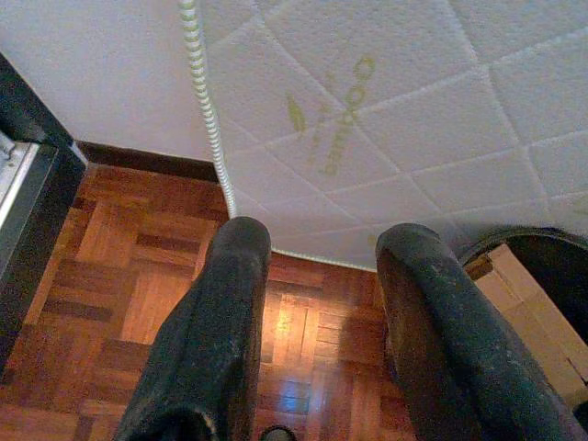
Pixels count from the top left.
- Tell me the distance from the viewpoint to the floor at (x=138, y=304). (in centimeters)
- About 67.5 centimeters.
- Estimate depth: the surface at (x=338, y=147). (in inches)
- Roughly 13.5 inches.
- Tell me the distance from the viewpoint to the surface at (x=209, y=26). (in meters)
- Looks like 0.235 meters.
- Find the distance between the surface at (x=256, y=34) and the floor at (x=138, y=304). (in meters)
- I get 0.579 meters.
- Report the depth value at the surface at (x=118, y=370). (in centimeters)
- It's about 63.2 centimeters away.
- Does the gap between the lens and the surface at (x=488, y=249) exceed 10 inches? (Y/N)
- Y
